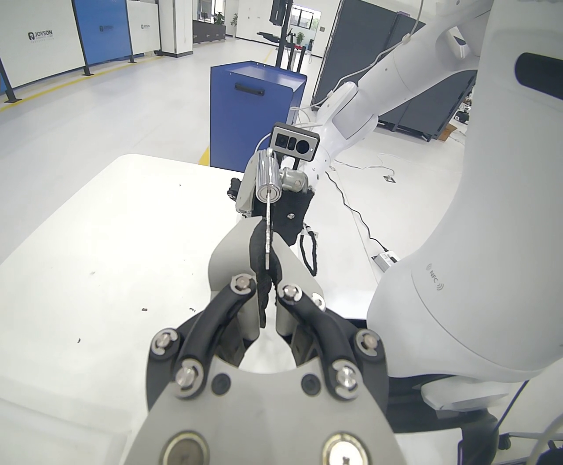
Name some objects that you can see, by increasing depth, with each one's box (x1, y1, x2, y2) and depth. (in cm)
- blue metal cabinet: [210, 62, 307, 172], 99.5 cm
- white power adapter: [372, 251, 400, 272], 137.0 cm
- dark gray partition panel: [311, 0, 476, 140], 281.1 cm
- blue partition panel: [74, 0, 131, 64], 304.1 cm
- white partition panel: [127, 0, 161, 54], 381.5 cm
- green potted plant: [213, 12, 225, 26], 532.8 cm
- dark gray partition panel: [193, 20, 226, 43], 537.7 cm

